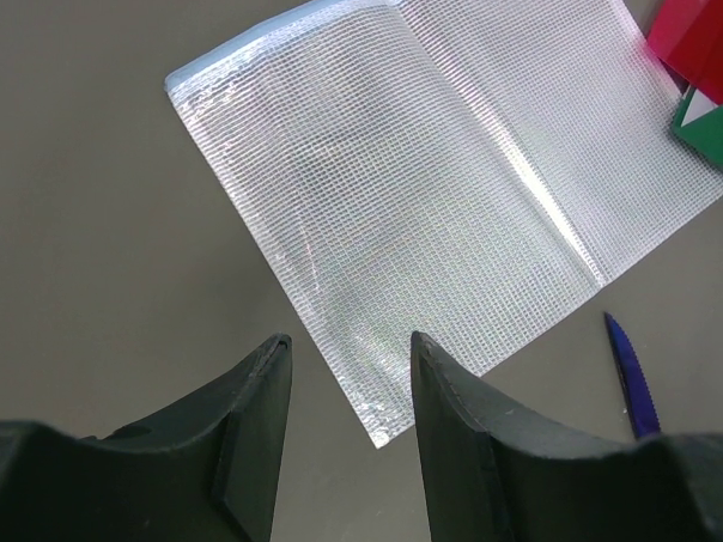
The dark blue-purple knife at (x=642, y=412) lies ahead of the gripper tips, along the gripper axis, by 50mm.
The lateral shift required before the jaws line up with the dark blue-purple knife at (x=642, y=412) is 189mm right.
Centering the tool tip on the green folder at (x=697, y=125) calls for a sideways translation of 229mm right.
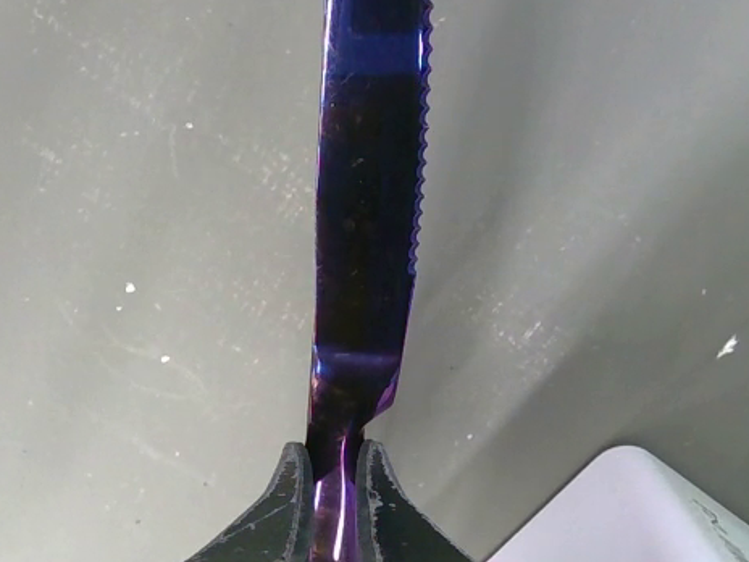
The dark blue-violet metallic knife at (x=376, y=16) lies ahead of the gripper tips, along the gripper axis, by 29mm.
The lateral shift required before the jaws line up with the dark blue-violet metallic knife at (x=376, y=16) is 7mm right.
